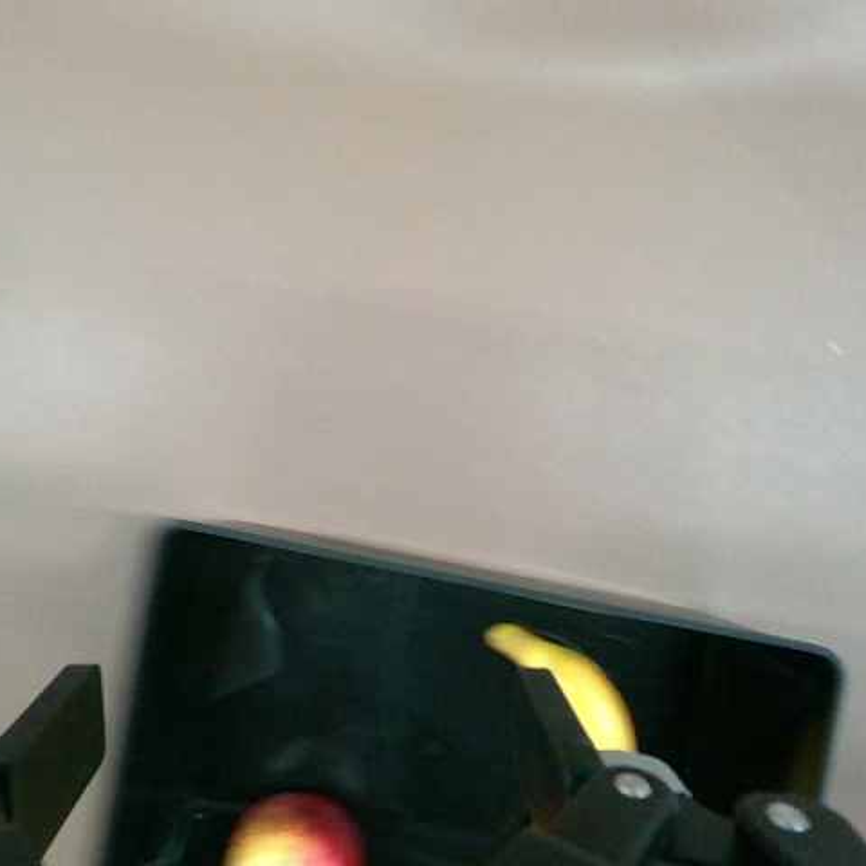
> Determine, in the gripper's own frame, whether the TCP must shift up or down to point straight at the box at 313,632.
down
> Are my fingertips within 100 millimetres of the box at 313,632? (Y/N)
N
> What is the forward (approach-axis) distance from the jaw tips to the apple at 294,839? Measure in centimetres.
approximately 18.2 centimetres
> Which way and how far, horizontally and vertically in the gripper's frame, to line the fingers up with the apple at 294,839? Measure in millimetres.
20 millimetres left and 161 millimetres down
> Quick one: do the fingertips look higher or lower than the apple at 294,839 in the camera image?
higher
